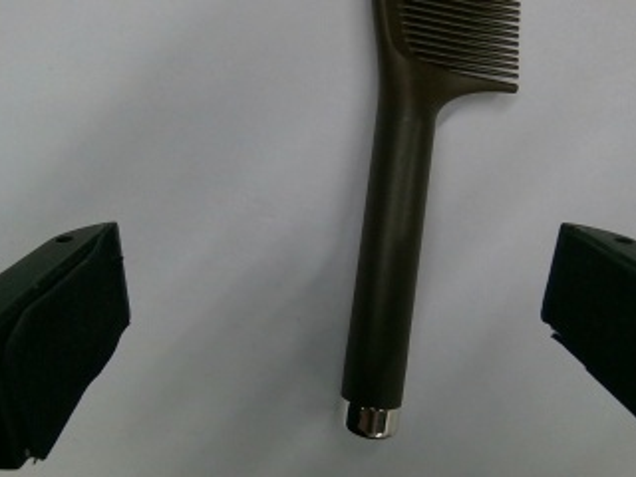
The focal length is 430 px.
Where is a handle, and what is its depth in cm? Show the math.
Pixel: (396, 191)
Endpoints: (370, 408), (407, 107)
Apparent span = sqrt((407 - 370)**2 + (408 - 107)**2) = 303 px
Physical span ~ 9.2 cm
Depth = focal length * physical span / apparent span = 430 * 9.2 / 303 = 13.1 cm
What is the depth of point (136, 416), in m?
0.146
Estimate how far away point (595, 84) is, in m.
0.147
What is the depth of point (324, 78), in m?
0.145
